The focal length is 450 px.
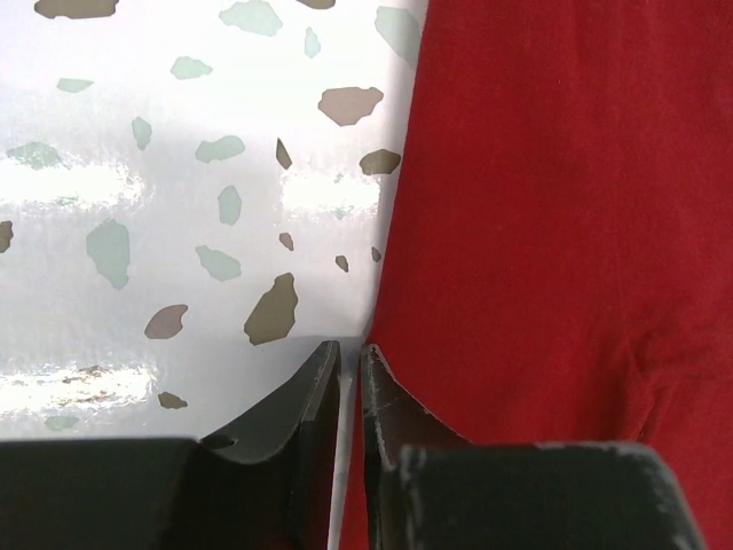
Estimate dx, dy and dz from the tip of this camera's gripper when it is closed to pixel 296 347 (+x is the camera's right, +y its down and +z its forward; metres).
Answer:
(-0.018, -0.002, 0.000)

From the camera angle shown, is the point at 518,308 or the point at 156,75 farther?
the point at 518,308

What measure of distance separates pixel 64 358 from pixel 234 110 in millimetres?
88

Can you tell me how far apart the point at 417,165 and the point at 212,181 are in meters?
0.065

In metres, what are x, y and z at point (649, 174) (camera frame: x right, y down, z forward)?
(0.102, -0.039, 0.164)

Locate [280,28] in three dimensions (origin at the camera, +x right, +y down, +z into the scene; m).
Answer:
(-0.028, -0.074, 0.132)

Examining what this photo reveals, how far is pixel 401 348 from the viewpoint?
0.156 metres

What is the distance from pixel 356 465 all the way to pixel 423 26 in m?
0.151

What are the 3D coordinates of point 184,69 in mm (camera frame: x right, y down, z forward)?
(-54, -60, 126)

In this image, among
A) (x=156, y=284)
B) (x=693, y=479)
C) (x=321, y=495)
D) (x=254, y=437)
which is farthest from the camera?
(x=693, y=479)

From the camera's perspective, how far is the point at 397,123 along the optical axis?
0.146 meters

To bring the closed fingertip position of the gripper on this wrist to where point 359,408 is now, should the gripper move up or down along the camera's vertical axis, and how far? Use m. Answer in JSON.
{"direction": "down", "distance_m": 0.021}

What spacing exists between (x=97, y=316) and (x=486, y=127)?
13.5 centimetres

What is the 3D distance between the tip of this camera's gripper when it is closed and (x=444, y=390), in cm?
4.0

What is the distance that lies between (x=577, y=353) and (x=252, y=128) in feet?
0.465

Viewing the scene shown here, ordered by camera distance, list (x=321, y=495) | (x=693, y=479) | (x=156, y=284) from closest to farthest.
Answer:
(x=321, y=495), (x=156, y=284), (x=693, y=479)

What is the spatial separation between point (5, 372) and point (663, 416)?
24.1 cm

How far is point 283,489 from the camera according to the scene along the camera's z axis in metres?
0.062

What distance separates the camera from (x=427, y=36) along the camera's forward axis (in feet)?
0.465

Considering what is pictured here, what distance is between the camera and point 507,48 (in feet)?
0.480

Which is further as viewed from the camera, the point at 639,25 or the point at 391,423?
the point at 639,25

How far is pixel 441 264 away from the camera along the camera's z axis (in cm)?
15.3

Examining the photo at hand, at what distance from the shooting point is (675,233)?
0.553 ft

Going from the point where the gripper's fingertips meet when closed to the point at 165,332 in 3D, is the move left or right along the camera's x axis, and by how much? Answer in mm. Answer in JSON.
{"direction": "left", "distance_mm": 56}

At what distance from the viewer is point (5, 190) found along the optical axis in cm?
11.9

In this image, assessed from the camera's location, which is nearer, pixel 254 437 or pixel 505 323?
pixel 254 437

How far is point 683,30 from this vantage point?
0.164 meters
